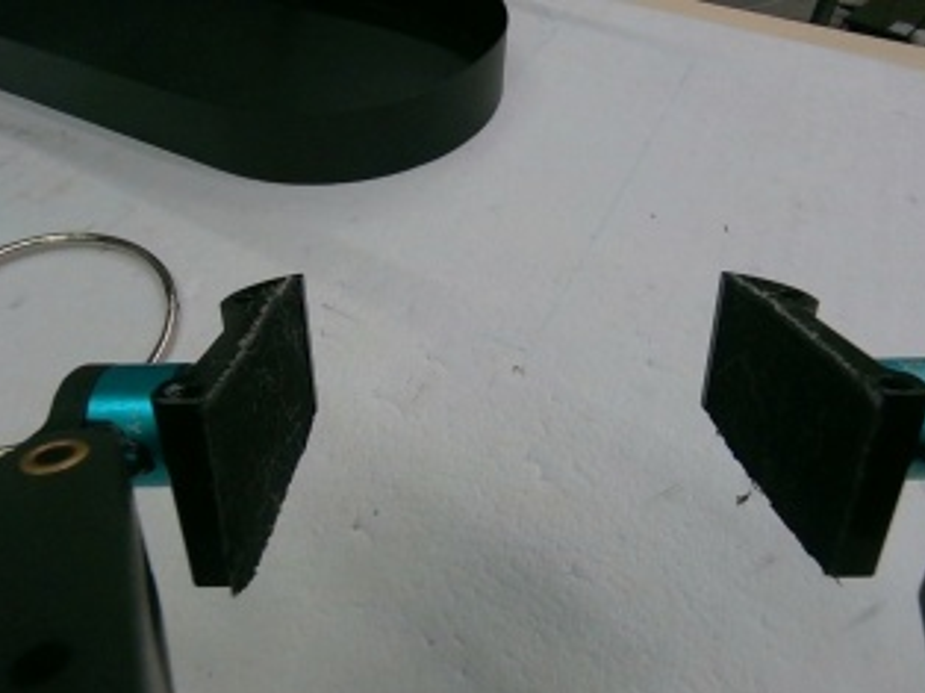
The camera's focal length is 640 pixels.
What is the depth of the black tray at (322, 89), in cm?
28.2
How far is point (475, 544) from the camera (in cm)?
15.2
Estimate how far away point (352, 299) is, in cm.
20.3
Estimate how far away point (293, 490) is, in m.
0.160
